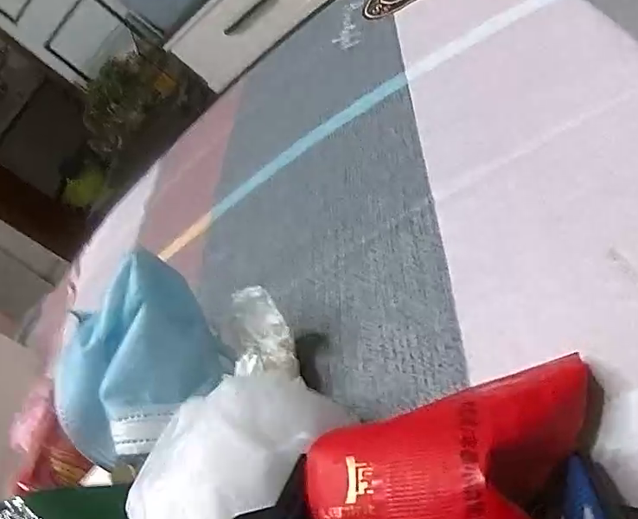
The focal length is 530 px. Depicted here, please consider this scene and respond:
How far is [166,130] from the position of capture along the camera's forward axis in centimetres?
174.4

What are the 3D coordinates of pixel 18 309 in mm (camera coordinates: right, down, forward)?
(-1991, 242, 3070)

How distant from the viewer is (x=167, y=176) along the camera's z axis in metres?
0.487

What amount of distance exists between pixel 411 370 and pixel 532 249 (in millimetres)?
54

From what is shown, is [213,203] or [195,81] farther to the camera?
[195,81]

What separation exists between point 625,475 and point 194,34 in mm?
1892

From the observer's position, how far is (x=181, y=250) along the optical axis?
0.358 meters

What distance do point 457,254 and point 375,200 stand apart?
0.197ft

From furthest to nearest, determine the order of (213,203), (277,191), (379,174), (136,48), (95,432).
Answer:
(136,48) > (213,203) > (277,191) > (379,174) > (95,432)

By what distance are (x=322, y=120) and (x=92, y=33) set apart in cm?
211.2

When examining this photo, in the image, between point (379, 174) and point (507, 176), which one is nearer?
point (507, 176)

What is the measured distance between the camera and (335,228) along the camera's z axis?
0.775 ft

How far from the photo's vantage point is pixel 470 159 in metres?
0.198

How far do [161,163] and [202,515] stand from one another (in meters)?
0.471

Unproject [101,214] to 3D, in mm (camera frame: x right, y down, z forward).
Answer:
(-1271, -287, 2902)

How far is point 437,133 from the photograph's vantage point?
0.731 feet

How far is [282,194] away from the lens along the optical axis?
29.3 centimetres

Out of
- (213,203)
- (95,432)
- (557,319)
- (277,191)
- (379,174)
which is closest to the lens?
(557,319)

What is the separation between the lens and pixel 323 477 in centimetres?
9.8

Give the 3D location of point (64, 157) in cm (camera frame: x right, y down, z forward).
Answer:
(-174.5, -71.2, 326.3)

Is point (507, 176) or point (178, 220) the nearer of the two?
point (507, 176)

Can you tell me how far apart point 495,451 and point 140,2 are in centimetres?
200.1

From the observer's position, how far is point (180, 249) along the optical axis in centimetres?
36.2
